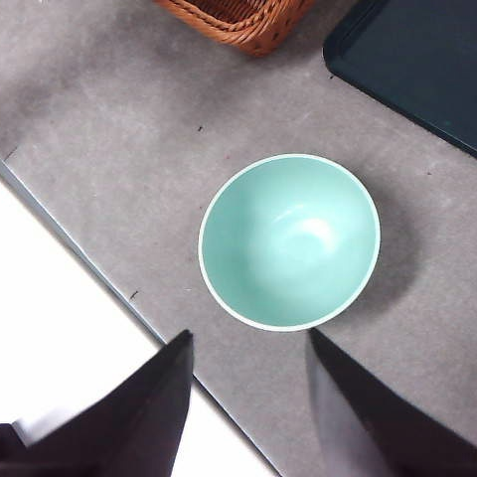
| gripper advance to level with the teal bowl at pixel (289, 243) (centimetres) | 20.9 |
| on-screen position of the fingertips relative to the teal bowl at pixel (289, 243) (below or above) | below |
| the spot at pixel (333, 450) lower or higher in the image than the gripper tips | lower |
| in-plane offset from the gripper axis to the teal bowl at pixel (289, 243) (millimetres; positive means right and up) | [31, -55] |
